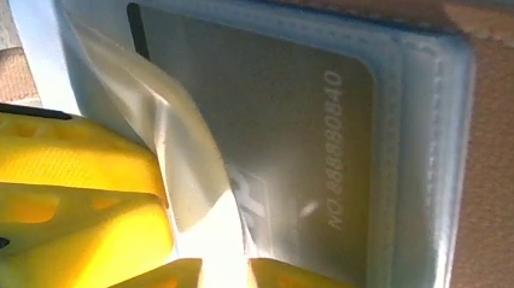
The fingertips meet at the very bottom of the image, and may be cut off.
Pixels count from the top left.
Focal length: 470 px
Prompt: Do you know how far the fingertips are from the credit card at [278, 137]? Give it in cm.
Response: 3.4

